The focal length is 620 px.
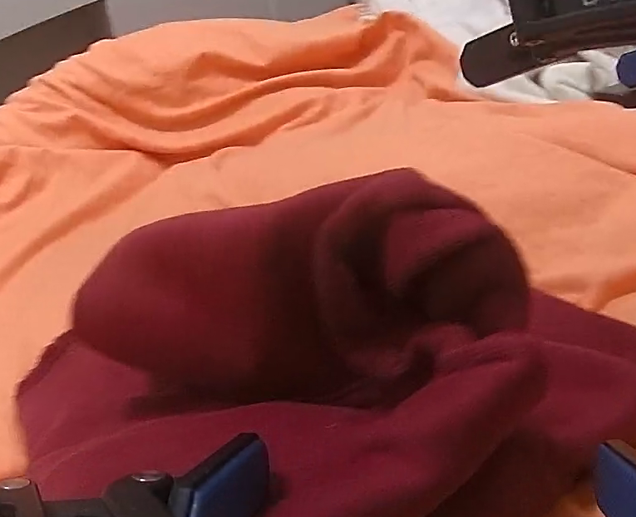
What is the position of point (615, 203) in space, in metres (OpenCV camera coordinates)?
(0.192, -0.038, 0.372)

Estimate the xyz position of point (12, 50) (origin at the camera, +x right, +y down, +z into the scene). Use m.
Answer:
(-0.899, -0.595, 1.564)

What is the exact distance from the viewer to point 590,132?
42.0cm

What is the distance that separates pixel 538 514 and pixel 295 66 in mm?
702

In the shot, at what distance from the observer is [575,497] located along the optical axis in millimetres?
175

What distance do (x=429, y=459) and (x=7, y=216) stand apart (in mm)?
731

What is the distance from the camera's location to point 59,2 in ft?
4.95

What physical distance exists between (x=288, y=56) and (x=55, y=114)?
32.7 cm

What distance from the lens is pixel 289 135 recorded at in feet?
2.17

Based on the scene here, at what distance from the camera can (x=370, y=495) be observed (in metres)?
0.13

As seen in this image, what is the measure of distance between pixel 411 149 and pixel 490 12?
385 mm

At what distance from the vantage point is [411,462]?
0.458 ft

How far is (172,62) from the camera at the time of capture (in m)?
0.79

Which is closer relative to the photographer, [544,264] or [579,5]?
[579,5]

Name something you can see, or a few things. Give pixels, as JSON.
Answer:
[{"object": "dark red garment", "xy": [342, 326]}, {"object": "orange bedspread", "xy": [9, 243]}]

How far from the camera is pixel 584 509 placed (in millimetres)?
171

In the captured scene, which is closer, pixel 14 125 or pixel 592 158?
pixel 592 158
